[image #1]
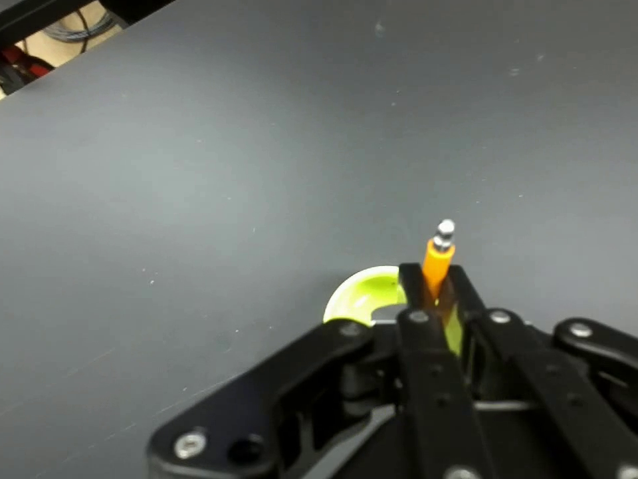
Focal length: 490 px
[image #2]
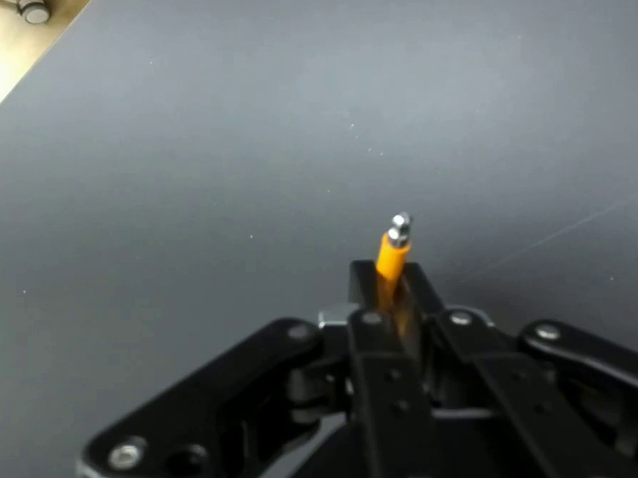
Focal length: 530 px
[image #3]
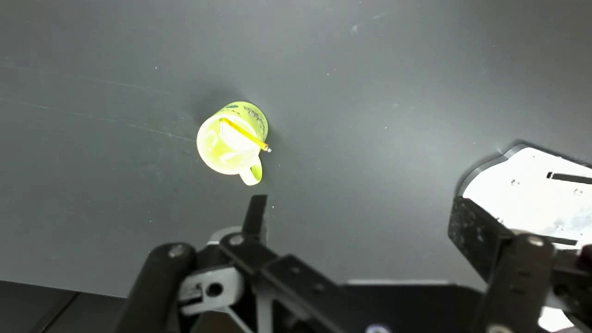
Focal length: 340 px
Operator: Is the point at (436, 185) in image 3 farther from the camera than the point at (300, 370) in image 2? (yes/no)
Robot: yes
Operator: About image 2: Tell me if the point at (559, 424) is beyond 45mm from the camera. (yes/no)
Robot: yes
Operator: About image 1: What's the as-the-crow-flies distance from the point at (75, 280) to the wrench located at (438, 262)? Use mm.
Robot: 380mm
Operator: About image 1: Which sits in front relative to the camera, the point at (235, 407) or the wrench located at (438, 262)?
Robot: the point at (235, 407)
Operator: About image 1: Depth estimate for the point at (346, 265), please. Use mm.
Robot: 428mm
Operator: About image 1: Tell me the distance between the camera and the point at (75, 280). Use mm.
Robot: 436mm
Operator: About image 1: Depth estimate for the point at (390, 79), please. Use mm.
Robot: 441mm
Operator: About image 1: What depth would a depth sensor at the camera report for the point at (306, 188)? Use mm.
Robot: 435mm
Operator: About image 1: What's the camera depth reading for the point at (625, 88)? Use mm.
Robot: 432mm
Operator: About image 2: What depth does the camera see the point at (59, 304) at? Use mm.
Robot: 340mm
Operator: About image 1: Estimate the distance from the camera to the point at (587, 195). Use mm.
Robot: 424mm
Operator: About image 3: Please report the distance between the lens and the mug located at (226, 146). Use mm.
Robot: 472mm
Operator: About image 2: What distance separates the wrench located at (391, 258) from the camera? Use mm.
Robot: 156mm
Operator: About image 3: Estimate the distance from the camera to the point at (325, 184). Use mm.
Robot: 592mm
